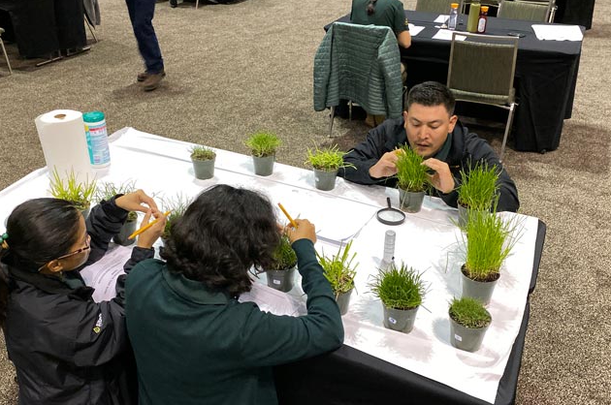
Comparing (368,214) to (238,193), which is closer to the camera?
(238,193)

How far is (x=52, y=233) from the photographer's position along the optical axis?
1.35 metres

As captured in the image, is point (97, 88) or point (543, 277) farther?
point (97, 88)

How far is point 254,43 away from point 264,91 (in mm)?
1546

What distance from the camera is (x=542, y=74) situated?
370 centimetres

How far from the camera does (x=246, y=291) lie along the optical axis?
1.24m

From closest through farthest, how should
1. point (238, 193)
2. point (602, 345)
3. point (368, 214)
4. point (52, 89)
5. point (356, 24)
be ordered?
point (238, 193) → point (368, 214) → point (602, 345) → point (356, 24) → point (52, 89)

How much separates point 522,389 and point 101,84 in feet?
13.9

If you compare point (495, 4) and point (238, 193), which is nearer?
point (238, 193)

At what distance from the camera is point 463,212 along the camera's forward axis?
1758 mm

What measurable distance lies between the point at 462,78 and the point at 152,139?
2107 millimetres

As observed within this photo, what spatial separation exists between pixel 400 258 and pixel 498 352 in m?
0.41

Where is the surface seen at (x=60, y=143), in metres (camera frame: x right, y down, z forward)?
(-0.83, -0.20, 1.96)

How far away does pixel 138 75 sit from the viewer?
504 cm

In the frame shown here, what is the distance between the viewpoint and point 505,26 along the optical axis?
4.25 metres

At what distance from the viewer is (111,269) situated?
1628 mm

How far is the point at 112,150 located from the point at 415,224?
4.07 ft

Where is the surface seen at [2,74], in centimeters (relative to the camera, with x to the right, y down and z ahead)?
(-280, -119, 533)

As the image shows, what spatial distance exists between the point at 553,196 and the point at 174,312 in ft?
9.00

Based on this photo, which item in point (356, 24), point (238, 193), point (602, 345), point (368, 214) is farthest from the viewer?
point (356, 24)

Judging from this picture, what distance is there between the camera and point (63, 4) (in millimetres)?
5444

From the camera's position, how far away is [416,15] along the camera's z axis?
4.57 m

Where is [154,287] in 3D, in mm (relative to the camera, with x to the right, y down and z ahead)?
(-319, 179, 1225)
